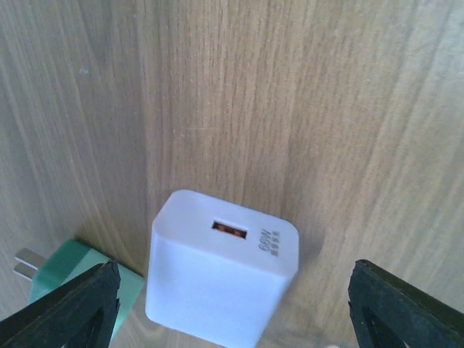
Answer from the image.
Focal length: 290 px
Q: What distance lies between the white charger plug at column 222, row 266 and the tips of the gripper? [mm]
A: 8
